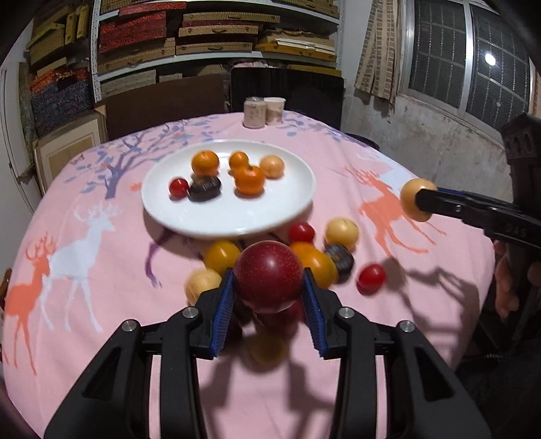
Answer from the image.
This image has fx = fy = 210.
**Question:** Find the true width of the dark red plum located at (269,275). I need it in millimeters.
**Answer:** 35 millimeters

